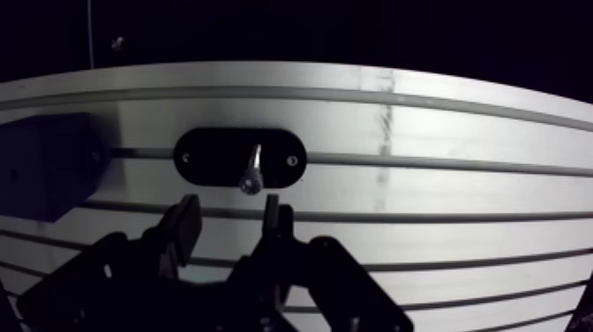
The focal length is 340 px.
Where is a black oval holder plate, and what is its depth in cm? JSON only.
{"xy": [213, 151], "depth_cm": 25.4}
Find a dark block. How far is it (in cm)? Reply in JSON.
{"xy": [54, 157], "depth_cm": 20.9}
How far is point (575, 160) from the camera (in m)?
0.261
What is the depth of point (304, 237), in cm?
28.6
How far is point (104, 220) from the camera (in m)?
0.284
